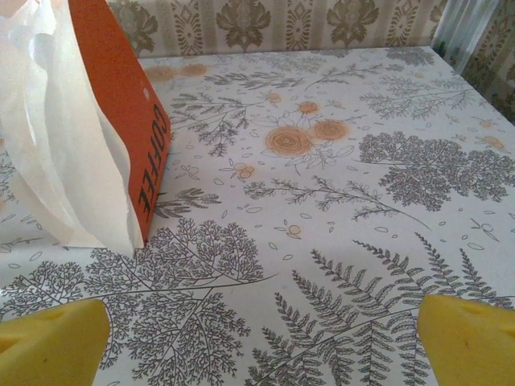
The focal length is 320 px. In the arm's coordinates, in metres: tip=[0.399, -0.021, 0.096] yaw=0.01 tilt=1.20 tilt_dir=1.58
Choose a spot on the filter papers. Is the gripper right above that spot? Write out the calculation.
Filter papers: pixel (56, 137)
Spot straight below the gripper: (263, 380)
Error right in the picture: about -0.100 m
Error up in the picture: about 0.088 m
Picture right, in the arm's axes = (cos(yaw), sin(yaw)) = (cos(0.01), sin(0.01)) = (1.000, 0.010)
Picture up, in the arm's axes = (-sin(yaw), cos(yaw)) = (-0.010, 1.000)
Move = error right * picture right + error up * picture up = -0.100 * (1.000, 0.010) + 0.088 * (-0.010, 1.000) = (-0.101, 0.087) m
Goal = tip + move = (0.399, -0.021) + (-0.101, 0.087) = (0.298, 0.066) m
Distance to move = sqrt((-0.101)^2 + 0.087^2) = 0.133 m
Lined up (within 0.02 m)? 0.133 >= 0.02, so no
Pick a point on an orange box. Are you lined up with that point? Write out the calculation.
Orange box: pixel (121, 104)
Spot straight below the gripper: (263, 380)
Error right in the picture: about -0.082 m
Error up in the picture: about 0.126 m
Picture right, in the arm's axes = (cos(yaw), sin(yaw)) = (cos(0.01), sin(0.01)) = (1.000, 0.010)
Picture up, in the arm's axes = (-sin(yaw), cos(yaw)) = (-0.010, 1.000)
Move = error right * picture right + error up * picture up = -0.082 * (1.000, 0.010) + 0.126 * (-0.010, 1.000) = (-0.083, 0.125) m
Goal = tip + move = (0.399, -0.021) + (-0.083, 0.125) = (0.316, 0.104) m
Distance to move = sqrt((-0.083)^2 + 0.125^2) = 0.150 m
Lined up (within 0.02 m)? 0.150 >= 0.02, so no
